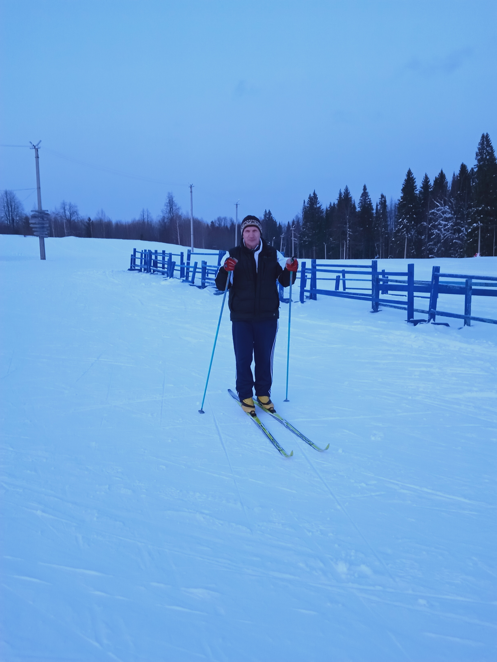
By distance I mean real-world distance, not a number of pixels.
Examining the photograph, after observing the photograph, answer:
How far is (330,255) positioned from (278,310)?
198 feet

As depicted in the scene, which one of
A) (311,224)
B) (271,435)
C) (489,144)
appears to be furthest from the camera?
(311,224)

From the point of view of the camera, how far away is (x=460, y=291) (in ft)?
30.2

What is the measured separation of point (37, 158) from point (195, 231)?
50.4m

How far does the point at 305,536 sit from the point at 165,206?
74.4 meters

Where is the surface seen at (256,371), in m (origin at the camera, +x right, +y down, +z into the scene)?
(0.09, 0.42, 4.47)

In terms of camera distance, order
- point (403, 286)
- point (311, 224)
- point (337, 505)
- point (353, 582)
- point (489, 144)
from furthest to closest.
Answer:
point (311, 224)
point (489, 144)
point (403, 286)
point (337, 505)
point (353, 582)

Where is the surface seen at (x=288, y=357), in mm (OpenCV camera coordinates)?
(488, 321, 5285)

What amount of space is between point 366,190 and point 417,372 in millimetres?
59655

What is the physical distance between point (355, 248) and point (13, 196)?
193 ft

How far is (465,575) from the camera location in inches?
82.4

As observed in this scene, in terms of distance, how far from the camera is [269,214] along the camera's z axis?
262 feet

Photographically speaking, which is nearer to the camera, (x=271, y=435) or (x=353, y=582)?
(x=353, y=582)

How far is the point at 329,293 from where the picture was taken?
1291cm

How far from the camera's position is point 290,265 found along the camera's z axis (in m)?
4.40

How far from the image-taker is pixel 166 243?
6259 cm

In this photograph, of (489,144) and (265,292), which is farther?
(489,144)

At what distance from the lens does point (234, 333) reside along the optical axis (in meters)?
4.39

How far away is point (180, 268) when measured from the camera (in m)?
20.6

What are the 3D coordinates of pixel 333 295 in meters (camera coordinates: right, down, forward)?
(2.47, -1.04, 12.70)

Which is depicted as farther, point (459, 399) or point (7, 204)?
point (7, 204)

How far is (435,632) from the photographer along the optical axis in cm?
178

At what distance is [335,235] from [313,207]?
6.41 metres
